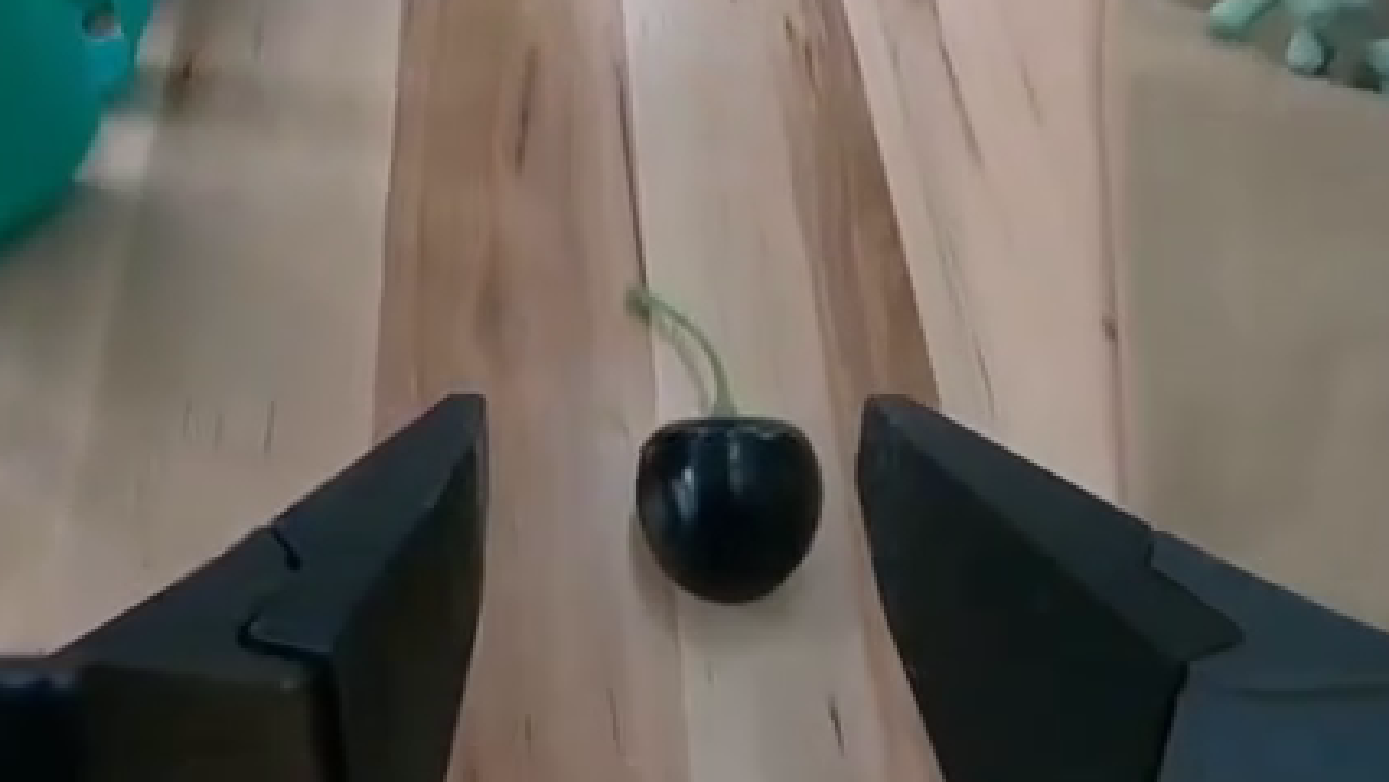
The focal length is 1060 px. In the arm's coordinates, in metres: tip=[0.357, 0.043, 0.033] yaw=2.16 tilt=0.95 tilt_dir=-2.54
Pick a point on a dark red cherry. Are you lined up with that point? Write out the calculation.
Dark red cherry: at (728, 506)
Where the gripper would land if lowered vertically: (679, 563)
Gap right in the picture ≈ 0.006 m
Gap up in the picture ≈ 0.006 m
Picture right, in the arm's axes = (cos(yaw), sin(yaw)) = (cos(2.16), sin(2.16)) = (-0.556, 0.831)
Picture up, in the arm's axes = (-sin(yaw), cos(yaw)) = (-0.831, -0.556)
Move = gap right × picture right + gap up × picture up = 0.006 × (-0.556, 0.831) + 0.006 × (-0.831, -0.556) = (-0.008, 0.002) m
Goal = tip + move = (0.357, 0.043) + (-0.008, 0.002) = (0.349, 0.045) m
Length of the move = √((-0.008)² + 0.002²) = 0.008 m
Lined up (within 0.02 m)? 0.008 < 0.02, so yes
